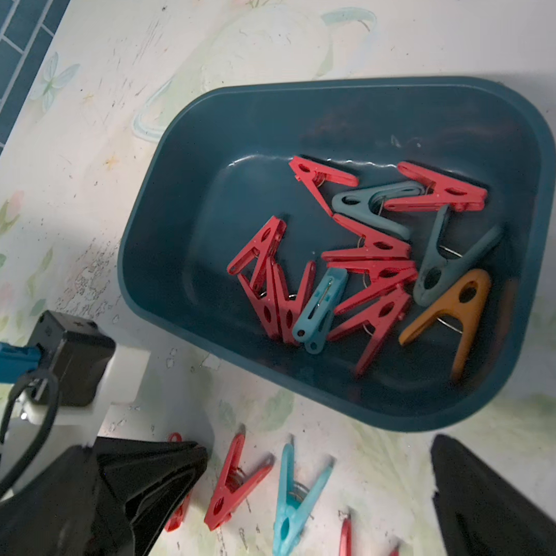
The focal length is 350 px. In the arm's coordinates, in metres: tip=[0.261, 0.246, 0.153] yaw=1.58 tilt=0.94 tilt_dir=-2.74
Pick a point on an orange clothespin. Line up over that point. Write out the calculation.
Orange clothespin: at (473, 311)
Spot straight below the gripper: (364, 429)
Error right in the image ≈ 0.068 m
Error up in the image ≈ 0.057 m
Image right, in the arm's axes = (cos(yaw), sin(yaw)) = (cos(1.58), sin(1.58)) = (-0.009, 1.000)
Image up, in the arm's axes = (-sin(yaw), cos(yaw)) = (-1.000, -0.009)
Move = error right × image right + error up × image up = 0.068 × (-0.009, 1.000) + 0.057 × (-1.000, -0.009) = (-0.058, 0.067) m
Target = tip + move = (0.261, 0.246) + (-0.058, 0.067) = (0.203, 0.313) m
Length of the move = √((-0.058)² + 0.067²) = 0.089 m
Lined up to begin with (within 0.02 m)? 0.089 ≥ 0.02, so no
